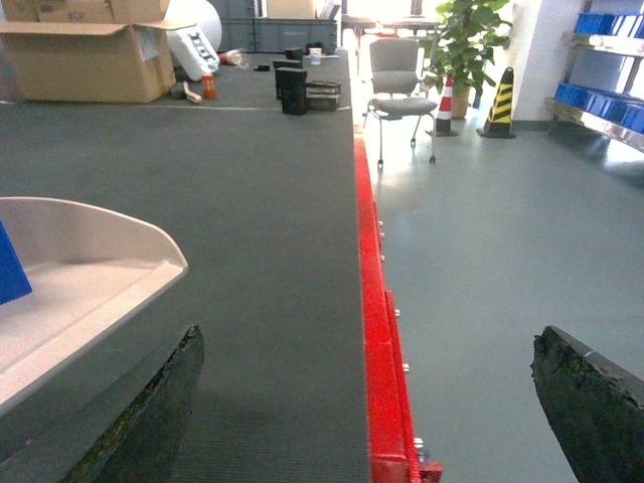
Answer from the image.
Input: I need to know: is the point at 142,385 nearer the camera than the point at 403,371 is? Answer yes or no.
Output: Yes
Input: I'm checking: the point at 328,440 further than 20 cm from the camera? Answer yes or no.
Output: Yes
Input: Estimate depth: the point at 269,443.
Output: 33.2 cm
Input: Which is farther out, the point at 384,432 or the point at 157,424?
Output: The point at 384,432
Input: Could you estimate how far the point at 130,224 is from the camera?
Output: 31.3 cm
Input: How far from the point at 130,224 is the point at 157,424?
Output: 27.1 cm
